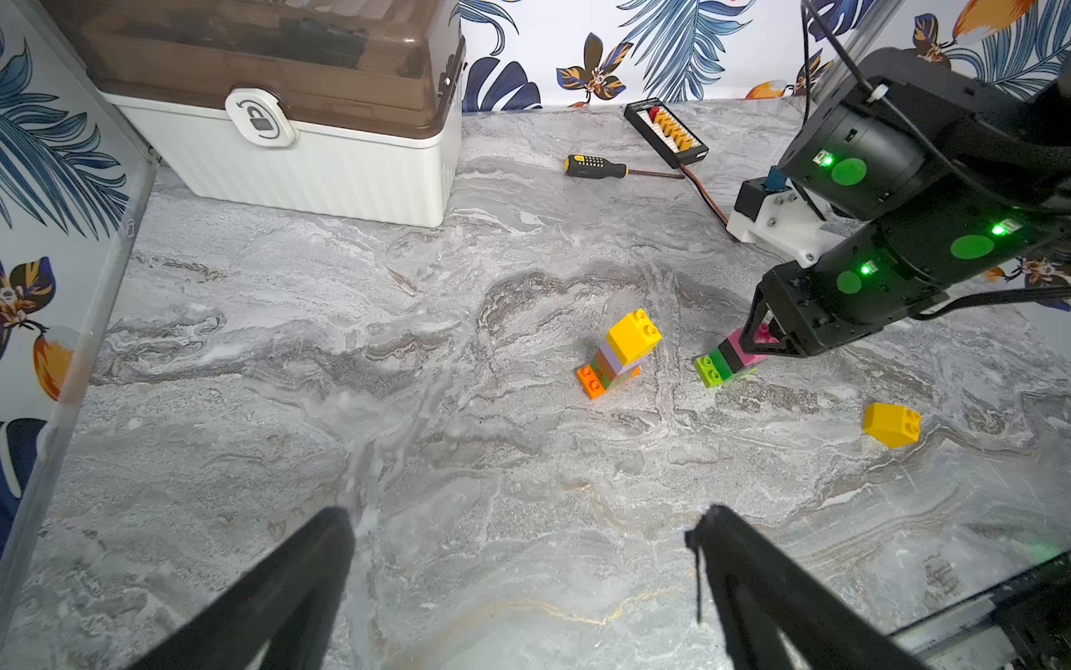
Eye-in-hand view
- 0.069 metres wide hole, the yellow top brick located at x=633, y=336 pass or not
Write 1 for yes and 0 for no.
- 1
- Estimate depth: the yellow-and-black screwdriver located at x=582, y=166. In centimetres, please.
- 54.0 centimetres
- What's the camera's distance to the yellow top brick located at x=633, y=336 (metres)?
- 0.327 metres
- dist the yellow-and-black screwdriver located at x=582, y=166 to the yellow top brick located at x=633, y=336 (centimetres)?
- 30.6 centimetres
